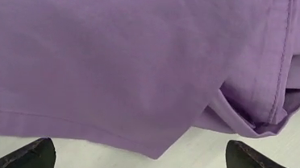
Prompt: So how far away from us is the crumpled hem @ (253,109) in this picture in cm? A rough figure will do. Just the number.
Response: 18

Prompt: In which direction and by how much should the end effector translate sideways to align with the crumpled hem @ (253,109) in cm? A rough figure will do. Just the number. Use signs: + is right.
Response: +6

